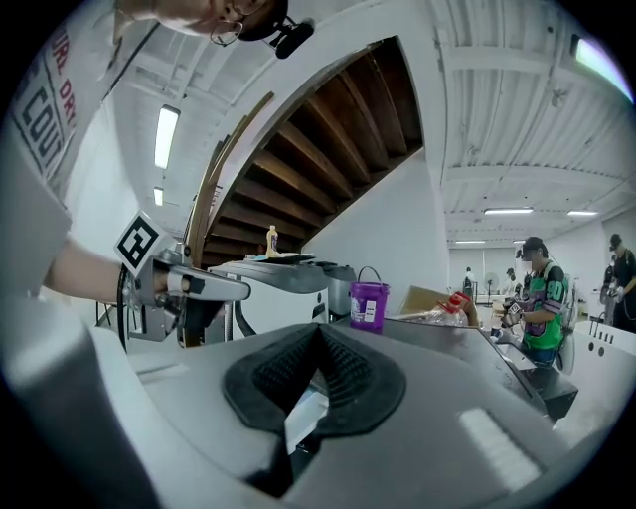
1. If I'm looking through this camera, how far away is the surface at <439, 220>?
[A] 11.1 ft [B] 7.2 ft [C] 17.2 ft [D] 4.6 ft
D
2. What is the direct line distance between the surface at <378, 229> and the surface at <429, 222>?
[A] 1.9 ft [B] 1.0 ft
A
3. If you measured from the camera, how much farther would the surface at <405, 161> be than the surface at <367, 123>?
[A] 1.7 ft [B] 0.8 ft
A
